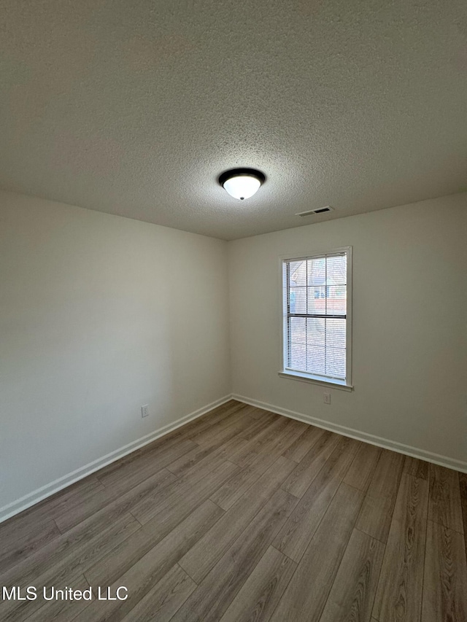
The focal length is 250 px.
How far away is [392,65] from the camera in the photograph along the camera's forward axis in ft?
3.15

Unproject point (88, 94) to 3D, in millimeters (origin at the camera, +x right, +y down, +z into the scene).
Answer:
(-621, -929, 1059)

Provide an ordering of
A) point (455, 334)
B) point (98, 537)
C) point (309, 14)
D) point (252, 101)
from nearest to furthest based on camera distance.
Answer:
1. point (309, 14)
2. point (252, 101)
3. point (98, 537)
4. point (455, 334)

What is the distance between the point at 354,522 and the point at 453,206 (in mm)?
2711

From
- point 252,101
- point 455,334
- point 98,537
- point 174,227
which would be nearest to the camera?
point 252,101

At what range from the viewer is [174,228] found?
3076mm

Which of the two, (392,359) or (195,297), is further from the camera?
(195,297)

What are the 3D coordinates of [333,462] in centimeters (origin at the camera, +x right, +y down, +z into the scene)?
(97, 147, 240)

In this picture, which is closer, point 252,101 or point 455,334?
point 252,101

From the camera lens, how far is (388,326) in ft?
8.43

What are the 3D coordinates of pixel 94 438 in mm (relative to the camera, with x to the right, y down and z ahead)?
(-1345, 1236, 2391)

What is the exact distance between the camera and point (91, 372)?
2.39 m

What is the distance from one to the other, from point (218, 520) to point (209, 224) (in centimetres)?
282

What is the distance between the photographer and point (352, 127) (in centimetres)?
131

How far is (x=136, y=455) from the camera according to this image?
258 cm

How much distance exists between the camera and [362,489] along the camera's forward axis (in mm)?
2059

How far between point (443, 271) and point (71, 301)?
11.2ft

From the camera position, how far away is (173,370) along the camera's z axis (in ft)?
10.2

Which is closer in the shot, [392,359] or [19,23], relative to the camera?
[19,23]

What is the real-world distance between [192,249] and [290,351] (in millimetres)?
1911

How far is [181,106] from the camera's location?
1139mm

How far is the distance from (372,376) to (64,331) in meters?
3.10

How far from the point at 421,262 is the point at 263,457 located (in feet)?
8.08
